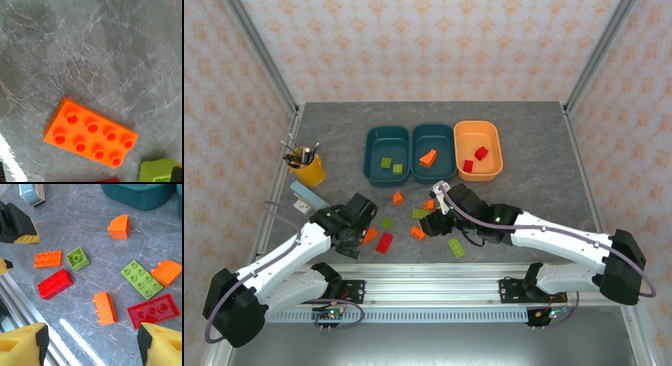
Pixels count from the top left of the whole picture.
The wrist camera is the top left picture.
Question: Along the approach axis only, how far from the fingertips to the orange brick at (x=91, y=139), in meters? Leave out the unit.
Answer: 0.043

